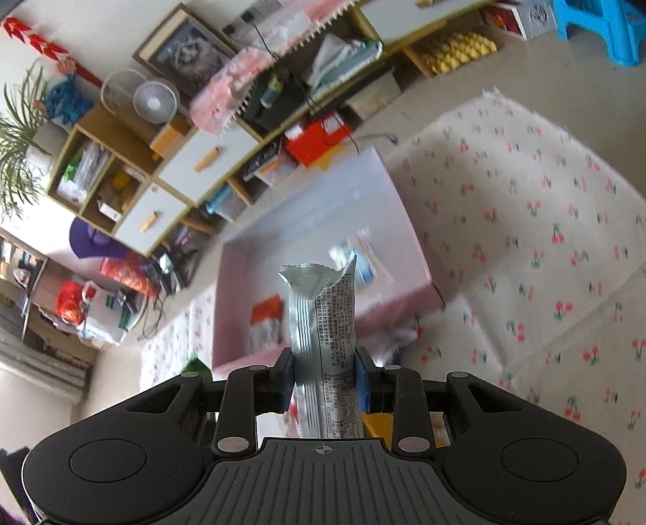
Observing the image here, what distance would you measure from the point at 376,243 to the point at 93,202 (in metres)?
1.318

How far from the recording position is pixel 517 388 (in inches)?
6.97

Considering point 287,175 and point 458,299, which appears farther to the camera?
point 287,175

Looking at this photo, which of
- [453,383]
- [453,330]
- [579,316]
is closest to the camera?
[453,383]

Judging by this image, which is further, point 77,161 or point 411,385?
point 77,161

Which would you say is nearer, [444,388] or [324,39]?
[444,388]

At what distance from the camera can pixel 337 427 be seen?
4.60 inches

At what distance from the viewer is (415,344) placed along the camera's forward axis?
24.8 cm

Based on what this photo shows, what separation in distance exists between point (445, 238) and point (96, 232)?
1.481 meters

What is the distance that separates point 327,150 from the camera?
1077 millimetres

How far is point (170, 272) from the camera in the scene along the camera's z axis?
1.343 m

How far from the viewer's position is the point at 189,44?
0.878m

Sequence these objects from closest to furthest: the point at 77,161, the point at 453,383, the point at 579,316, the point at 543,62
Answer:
the point at 453,383, the point at 579,316, the point at 543,62, the point at 77,161

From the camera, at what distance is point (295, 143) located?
104.6 centimetres

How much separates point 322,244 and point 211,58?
105.7cm

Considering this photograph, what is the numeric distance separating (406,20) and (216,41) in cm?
69.0

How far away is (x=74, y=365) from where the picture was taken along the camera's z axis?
1784 mm

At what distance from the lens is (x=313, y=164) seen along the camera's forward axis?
110.7 cm

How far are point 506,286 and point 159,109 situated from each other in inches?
47.04

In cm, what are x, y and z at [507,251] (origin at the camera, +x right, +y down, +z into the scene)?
(15.9, -1.2, 23.2)

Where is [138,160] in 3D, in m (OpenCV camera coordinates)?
(-0.694, -0.395, 0.973)

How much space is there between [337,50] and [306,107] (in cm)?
23.1

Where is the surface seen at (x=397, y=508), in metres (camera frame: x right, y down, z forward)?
(0.012, 0.040, 0.038)
